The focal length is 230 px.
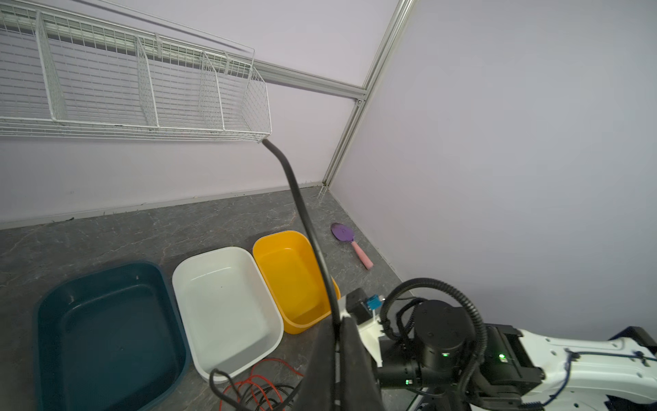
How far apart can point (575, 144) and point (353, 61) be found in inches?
24.25

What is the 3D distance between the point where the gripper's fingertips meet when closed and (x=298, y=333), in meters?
0.494

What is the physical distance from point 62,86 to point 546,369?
2.781ft

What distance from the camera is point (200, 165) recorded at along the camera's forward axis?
677 mm

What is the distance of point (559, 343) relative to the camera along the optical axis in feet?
1.031

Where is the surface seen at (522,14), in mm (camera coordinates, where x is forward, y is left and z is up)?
(544, -446, 413)

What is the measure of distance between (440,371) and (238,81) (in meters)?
0.675

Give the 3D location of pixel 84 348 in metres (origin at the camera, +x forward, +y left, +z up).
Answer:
(0.387, 0.417, -0.229)

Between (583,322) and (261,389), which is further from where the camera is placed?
(583,322)

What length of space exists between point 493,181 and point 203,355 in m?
0.776

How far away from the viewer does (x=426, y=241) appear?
0.772 meters

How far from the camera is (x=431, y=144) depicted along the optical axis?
731mm

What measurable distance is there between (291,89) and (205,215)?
0.432 metres

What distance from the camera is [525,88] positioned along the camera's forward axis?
554 millimetres

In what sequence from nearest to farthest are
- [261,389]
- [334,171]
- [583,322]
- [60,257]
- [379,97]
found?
[261,389]
[60,257]
[583,322]
[379,97]
[334,171]

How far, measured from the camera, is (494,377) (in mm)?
279

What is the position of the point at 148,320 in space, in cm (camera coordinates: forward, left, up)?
(44.6, 35.8, -21.4)

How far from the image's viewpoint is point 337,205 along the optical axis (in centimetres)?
96.6

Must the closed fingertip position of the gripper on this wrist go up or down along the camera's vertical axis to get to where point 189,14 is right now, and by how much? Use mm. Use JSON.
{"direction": "up", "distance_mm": 395}

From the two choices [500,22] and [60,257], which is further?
[500,22]

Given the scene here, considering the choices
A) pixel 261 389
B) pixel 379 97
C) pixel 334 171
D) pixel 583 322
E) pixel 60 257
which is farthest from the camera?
pixel 334 171

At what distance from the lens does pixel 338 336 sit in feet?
0.304

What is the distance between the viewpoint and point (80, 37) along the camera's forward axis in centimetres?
37.7

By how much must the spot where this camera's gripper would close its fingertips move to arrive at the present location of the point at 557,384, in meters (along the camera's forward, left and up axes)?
(0.199, -0.286, -0.167)

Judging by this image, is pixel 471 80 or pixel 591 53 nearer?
pixel 591 53

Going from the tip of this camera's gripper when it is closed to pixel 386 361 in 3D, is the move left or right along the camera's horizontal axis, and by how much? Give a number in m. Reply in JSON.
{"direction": "right", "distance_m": 0.073}

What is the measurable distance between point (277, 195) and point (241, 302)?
40.6cm
